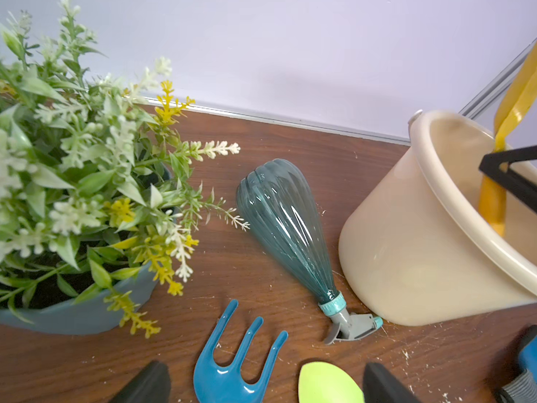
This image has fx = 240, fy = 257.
Which way, up or down in its own camera frame, should the end effector shift to point directly at the plant at <48, 196>?
a: down b: up
b
from the fingertips, is the blue fork at <230, 397> under 350 mm away
a: Yes b: No
a
Is the cream plastic bucket at <428, 264> less than 80 mm from where the fingers end?
a: Yes b: No
b
how much do we shift the wrist sideways to center the fingers on the plant at <48, 196>
a: 83 mm to the right b: 83 mm to the left
b
